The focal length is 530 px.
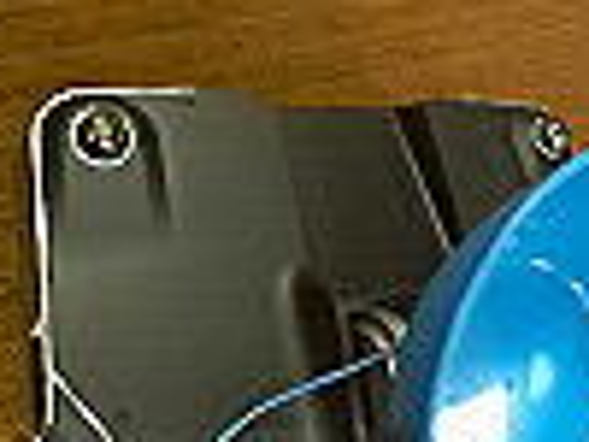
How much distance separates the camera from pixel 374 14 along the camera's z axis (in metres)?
0.829

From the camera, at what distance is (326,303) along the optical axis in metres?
0.455

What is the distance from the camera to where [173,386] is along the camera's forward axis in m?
0.424

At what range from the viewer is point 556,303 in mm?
185

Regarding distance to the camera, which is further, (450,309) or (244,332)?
(244,332)

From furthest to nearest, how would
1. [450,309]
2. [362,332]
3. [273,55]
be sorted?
[273,55] > [362,332] > [450,309]

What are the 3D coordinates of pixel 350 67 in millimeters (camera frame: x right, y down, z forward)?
(82, -221, 769)

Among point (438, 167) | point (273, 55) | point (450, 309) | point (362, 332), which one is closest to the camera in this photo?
point (450, 309)

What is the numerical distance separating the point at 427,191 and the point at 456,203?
4.3cm

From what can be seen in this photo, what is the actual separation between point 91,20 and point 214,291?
1.593ft

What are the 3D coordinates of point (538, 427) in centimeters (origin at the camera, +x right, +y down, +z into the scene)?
(8.3, 7.0, 17.9)

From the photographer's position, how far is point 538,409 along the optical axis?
0.179m

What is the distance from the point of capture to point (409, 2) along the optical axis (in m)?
0.861

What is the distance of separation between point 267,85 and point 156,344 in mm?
431

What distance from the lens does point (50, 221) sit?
17.60 inches

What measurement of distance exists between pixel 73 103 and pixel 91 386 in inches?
9.77

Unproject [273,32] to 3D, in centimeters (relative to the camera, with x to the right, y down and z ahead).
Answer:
(-3.0, -28.3, 80.2)

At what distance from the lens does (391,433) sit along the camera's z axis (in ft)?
0.444

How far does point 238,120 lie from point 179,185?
0.320 ft

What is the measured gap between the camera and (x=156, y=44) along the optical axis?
2.501 feet

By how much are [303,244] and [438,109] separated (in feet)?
0.927

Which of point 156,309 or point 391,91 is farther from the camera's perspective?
point 391,91
